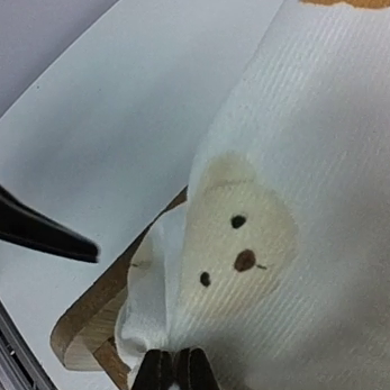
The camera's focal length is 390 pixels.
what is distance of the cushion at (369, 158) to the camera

Looks like 2.9 in.

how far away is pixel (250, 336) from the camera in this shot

Around 3.3 in.

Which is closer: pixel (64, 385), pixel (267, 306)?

Closer: pixel (267, 306)

